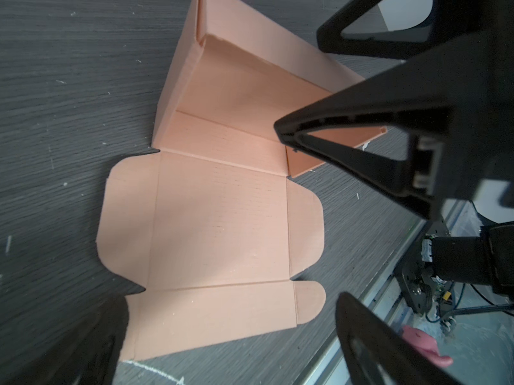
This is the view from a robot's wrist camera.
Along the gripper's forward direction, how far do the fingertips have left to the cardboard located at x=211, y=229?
90 mm
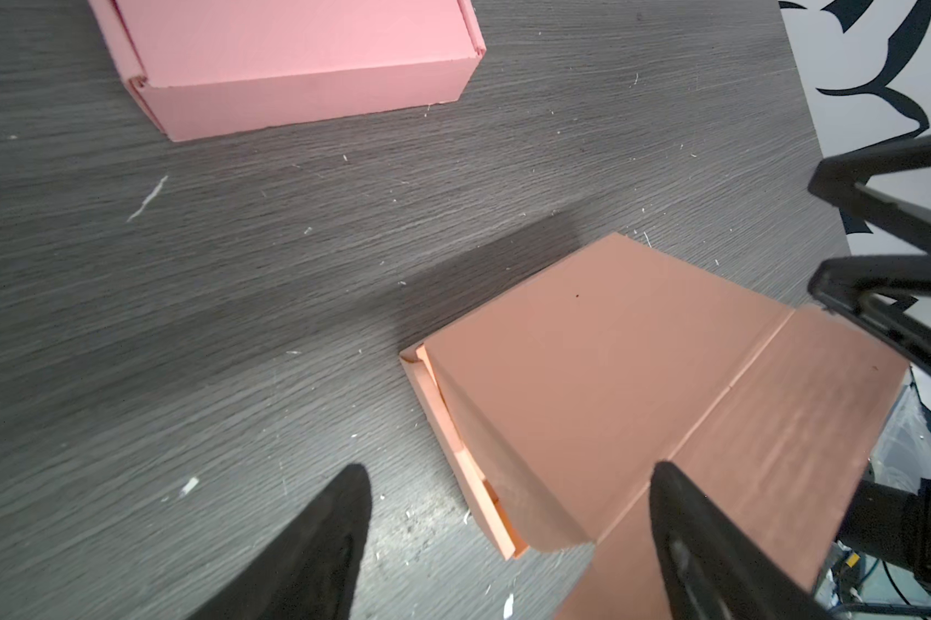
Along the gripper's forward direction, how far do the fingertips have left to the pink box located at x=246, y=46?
110 mm
